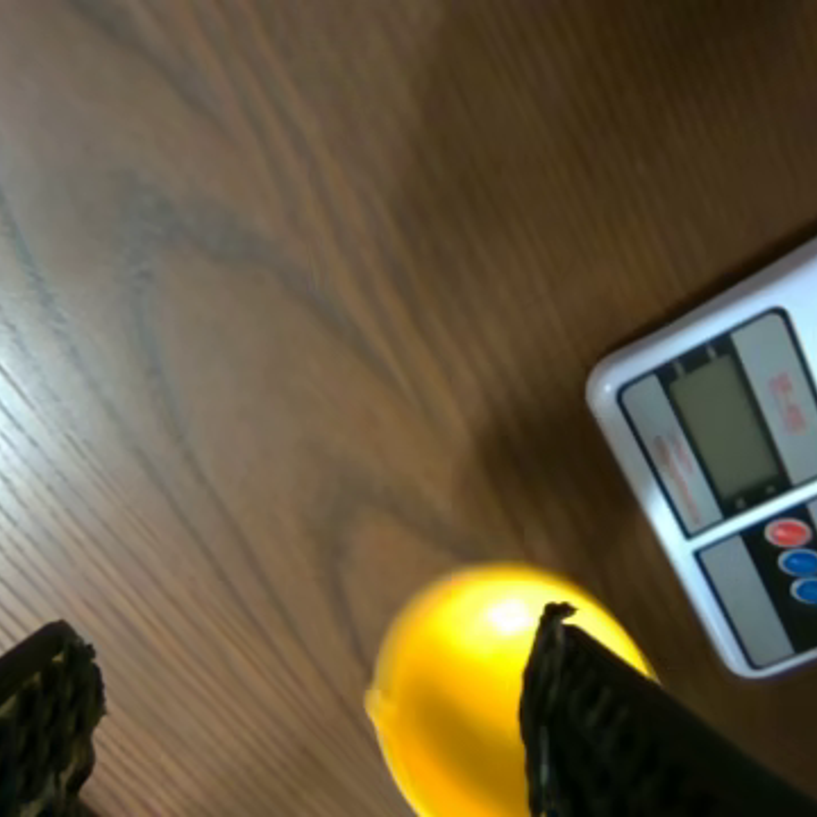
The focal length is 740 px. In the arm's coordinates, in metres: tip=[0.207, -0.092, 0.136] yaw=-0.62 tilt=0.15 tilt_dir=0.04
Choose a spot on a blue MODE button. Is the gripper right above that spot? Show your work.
Blue MODE button: at (813, 591)
Going straight down, the gripper lands at: (251, 350)
Gap right in the image ≈ 0.199 m
Gap up in the image ≈ -0.088 m
Image right, in the arm's axes = (cos(yaw), sin(yaw)) = (cos(-0.62), sin(-0.62)) = (0.814, -0.581)
Image up, in the arm's axes = (-sin(yaw), cos(yaw)) = (0.581, 0.814)
Move = gap right × image right + gap up × image up = 0.199 × (0.814, -0.581) + (-0.088) × (0.581, 0.814) = (0.111, -0.187) m
New position = tip + move = (0.207, -0.092) + (0.111, -0.187) = (0.318, -0.279) m
Distance to move = √(0.111² + (-0.187)²) = 0.217 m
Lined up (within 0.02 m)? 0.217 ≥ 0.02, so no
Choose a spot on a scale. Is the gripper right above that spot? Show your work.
Scale: at (813, 416)
Going straight down, the gripper lands at: (251, 350)
Gap right in the image ≈ 0.178 m
Gap up in the image ≈ -0.018 m
Image right, in the arm's axes = (cos(yaw), sin(yaw)) = (cos(-0.62), sin(-0.62)) = (0.814, -0.581)
Image up, in the arm's axes = (-sin(yaw), cos(yaw)) = (0.581, 0.814)
Move = gap right × image right + gap up × image up = 0.178 × (0.814, -0.581) + (-0.018) × (0.581, 0.814) = (0.134, -0.118) m
New position = tip + move = (0.207, -0.092) + (0.134, -0.118) = (0.341, -0.210) m
Distance to move = √(0.134² + (-0.118)²) = 0.179 m
Lined up (within 0.02 m)? 0.179 ≥ 0.02, so no
